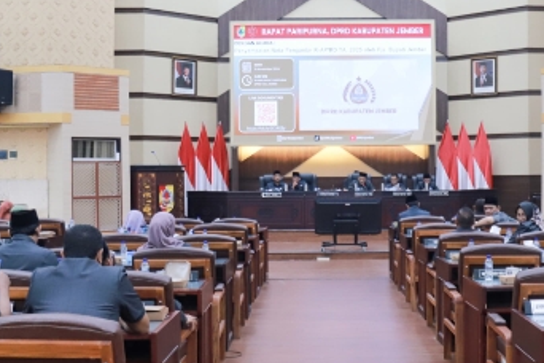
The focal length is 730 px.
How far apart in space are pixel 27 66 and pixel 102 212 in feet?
10.4

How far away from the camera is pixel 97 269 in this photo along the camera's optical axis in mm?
2815

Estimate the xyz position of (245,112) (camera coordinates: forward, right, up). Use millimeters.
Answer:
(15900, -548, 1499)

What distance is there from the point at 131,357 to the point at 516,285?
1737 millimetres

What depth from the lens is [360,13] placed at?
16990 mm

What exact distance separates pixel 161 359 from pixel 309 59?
13.4 m

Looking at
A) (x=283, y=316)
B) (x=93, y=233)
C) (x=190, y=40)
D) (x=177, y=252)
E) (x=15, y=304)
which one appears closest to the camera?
(x=93, y=233)

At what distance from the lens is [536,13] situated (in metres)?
15.8

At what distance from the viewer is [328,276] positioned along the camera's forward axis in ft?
30.2

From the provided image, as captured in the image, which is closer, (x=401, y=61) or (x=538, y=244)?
(x=538, y=244)

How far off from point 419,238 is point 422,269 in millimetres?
324

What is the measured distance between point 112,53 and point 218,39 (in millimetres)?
2829

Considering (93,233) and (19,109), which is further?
(19,109)

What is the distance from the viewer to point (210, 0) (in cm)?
1713

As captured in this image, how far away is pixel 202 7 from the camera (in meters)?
17.0

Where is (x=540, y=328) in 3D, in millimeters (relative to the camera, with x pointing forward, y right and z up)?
(2852, 1072, -588)

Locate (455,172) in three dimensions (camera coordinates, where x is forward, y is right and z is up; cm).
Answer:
(1450, 371, 18)

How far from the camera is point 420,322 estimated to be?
20.5 feet

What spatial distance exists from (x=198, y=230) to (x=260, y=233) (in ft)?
5.11

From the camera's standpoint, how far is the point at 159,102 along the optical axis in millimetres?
16557

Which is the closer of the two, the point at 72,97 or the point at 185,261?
the point at 185,261

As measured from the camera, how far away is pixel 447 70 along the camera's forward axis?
666 inches

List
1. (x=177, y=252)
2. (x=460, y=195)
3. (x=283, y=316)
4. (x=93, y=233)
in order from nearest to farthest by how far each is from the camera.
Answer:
(x=93, y=233) < (x=177, y=252) < (x=283, y=316) < (x=460, y=195)
